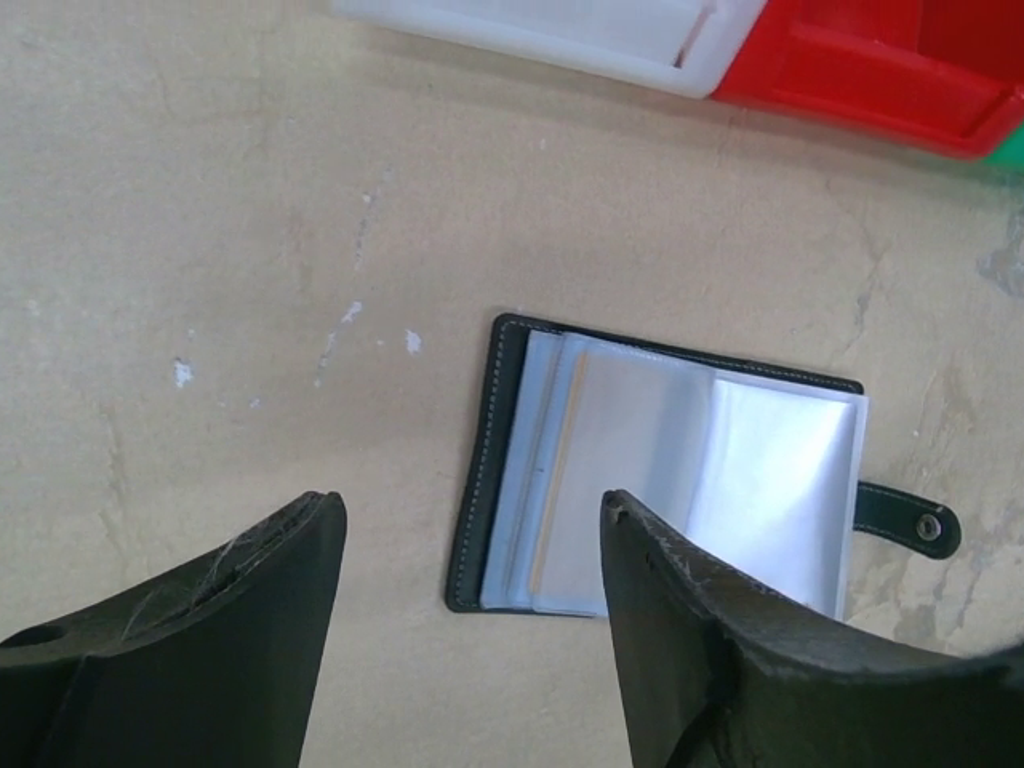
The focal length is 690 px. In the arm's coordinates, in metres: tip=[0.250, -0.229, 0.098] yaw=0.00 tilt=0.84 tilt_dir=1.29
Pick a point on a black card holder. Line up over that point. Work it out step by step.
Black card holder: at (911, 520)
Going straight down, the gripper lands at: (404, 456)
Gap right in the picture ≈ 0.203 m
Gap up in the picture ≈ -0.031 m
Picture right, in the arm's axes = (cos(yaw), sin(yaw)) = (cos(0.00), sin(0.00)) = (1.000, 0.000)
Picture up, in the arm's axes = (-sin(yaw), cos(yaw)) = (0.000, 1.000)
Move = gap right × picture right + gap up × picture up = 0.203 × (1.000, 0.000) + (-0.031) × (0.000, 1.000) = (0.203, -0.031) m
Goal = tip + move = (0.250, -0.229) + (0.203, -0.031) = (0.453, -0.260) m
Distance to move = √(0.203² + (-0.031)²) = 0.205 m
Lined up already (within 0.02 m)? 0.205 ≥ 0.02, so no
